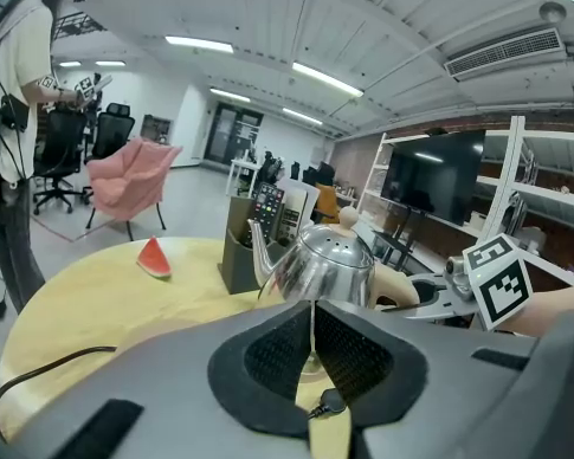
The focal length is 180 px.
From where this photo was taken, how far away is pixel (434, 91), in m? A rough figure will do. The depth is 1.67m.
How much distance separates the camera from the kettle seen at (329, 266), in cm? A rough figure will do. Somewhere near 18cm.
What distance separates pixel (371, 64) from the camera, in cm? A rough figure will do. 182cm.
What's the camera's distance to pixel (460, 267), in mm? Maybe 156mm.
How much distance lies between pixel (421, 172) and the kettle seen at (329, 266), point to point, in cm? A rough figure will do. ~171cm
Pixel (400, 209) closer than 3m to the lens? yep
